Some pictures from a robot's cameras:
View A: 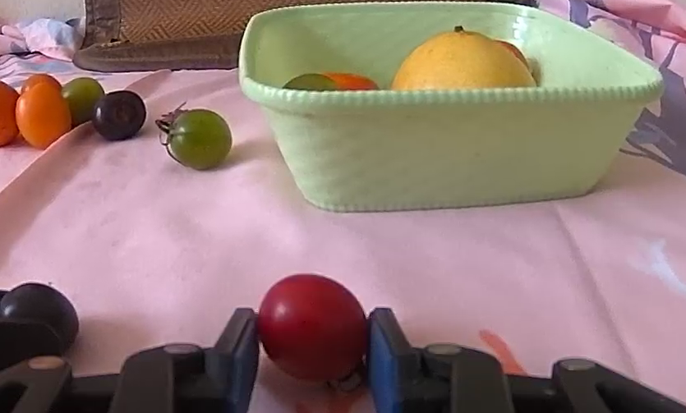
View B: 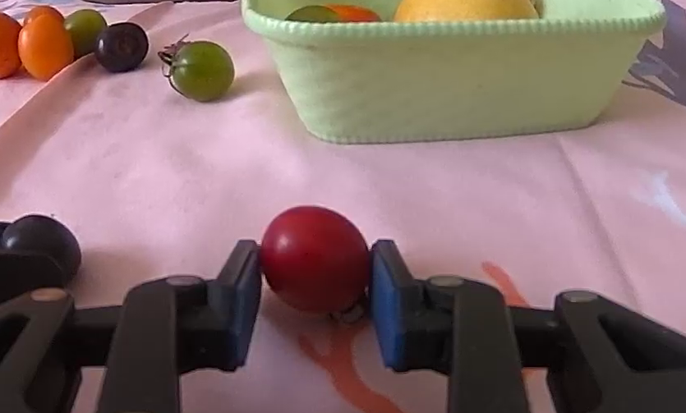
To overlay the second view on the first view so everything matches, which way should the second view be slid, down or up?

Down

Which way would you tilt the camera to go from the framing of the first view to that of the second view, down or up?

Down

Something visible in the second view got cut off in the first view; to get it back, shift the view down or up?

Down

